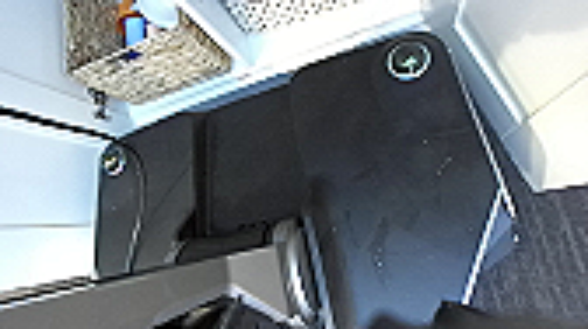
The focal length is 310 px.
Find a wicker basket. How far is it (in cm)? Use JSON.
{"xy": [180, 57], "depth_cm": 64.7}
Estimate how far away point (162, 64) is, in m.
0.663
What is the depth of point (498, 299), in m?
0.574
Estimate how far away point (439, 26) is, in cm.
57.6
